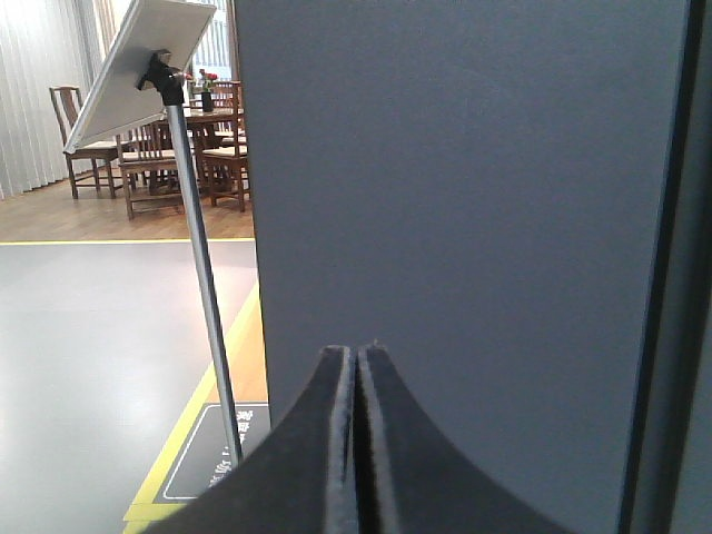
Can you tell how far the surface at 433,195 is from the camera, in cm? around 51.5 centimetres
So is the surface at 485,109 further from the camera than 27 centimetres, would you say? yes
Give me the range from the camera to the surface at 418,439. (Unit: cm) around 8.1 centimetres
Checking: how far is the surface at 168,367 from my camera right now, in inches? around 83.4 inches
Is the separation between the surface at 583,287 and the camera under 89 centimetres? yes
